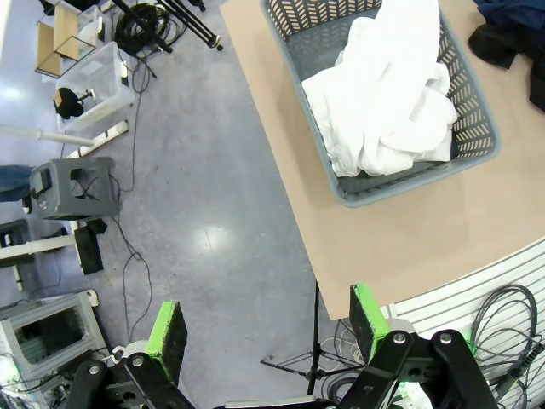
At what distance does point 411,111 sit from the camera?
33.0cm

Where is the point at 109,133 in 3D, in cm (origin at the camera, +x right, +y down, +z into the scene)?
(-91.4, -41.2, 153.9)

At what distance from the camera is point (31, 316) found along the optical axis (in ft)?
3.857

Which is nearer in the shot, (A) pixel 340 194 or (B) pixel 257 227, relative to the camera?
(A) pixel 340 194

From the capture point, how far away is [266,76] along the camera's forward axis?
0.475m

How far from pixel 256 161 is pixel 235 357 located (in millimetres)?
1009

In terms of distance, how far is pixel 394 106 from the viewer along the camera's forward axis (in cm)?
32.7

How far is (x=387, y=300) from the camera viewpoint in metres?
0.456

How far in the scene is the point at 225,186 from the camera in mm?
1428

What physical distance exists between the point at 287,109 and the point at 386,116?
183 millimetres

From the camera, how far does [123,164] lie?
156.2 cm

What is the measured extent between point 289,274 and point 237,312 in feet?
1.105

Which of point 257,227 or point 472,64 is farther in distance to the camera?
point 257,227

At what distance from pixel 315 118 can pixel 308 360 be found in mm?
1346

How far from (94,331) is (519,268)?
200.1cm

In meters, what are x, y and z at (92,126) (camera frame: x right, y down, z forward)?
(-1.092, -0.487, 1.614)

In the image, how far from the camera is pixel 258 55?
475mm

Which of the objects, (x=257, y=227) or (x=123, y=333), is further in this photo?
(x=123, y=333)

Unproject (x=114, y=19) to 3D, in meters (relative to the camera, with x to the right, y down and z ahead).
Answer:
(-1.014, -1.209, 1.541)

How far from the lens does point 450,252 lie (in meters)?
0.430

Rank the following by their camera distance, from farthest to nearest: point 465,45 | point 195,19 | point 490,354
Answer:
point 195,19, point 490,354, point 465,45

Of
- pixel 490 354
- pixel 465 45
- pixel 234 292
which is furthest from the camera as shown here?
pixel 234 292

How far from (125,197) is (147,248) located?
1.017ft
